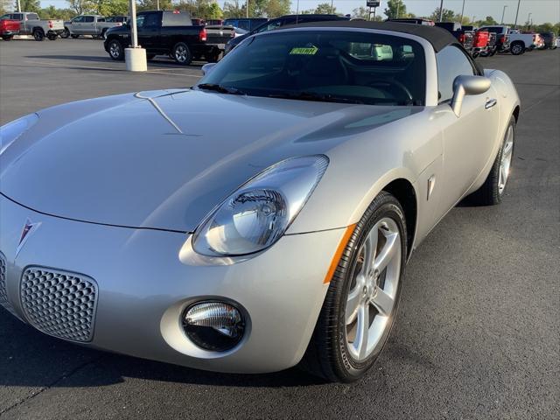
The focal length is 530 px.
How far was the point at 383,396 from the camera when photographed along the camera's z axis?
2.09 meters

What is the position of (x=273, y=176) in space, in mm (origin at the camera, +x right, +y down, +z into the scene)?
(-24, -123, 1951)

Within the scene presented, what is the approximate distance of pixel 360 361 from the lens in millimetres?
2115

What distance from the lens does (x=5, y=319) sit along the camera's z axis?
8.23ft

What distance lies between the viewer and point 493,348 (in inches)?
96.0

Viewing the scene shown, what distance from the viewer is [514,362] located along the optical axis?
91.8 inches

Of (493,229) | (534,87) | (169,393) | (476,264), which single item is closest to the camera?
(169,393)

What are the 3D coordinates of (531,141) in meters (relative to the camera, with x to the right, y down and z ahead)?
(3.46, -0.94, 7.32)

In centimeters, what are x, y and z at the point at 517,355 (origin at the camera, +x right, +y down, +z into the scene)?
(107, 65, 239)

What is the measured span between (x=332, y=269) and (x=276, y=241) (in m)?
0.23

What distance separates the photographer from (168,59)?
21.9 meters

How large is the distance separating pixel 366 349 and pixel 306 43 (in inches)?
83.1

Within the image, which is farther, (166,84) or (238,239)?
(166,84)

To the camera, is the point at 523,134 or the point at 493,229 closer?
the point at 493,229

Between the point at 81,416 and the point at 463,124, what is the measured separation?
2523 millimetres

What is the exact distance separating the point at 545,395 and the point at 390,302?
0.70m

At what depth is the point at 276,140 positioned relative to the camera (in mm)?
2279

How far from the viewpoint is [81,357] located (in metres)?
2.26

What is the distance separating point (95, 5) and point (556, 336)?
257 feet

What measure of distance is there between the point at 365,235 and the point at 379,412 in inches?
26.2

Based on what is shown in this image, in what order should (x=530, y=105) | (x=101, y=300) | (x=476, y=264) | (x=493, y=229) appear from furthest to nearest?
(x=530, y=105) > (x=493, y=229) > (x=476, y=264) > (x=101, y=300)

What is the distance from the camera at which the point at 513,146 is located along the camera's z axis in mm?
4965

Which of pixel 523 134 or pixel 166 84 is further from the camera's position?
pixel 166 84
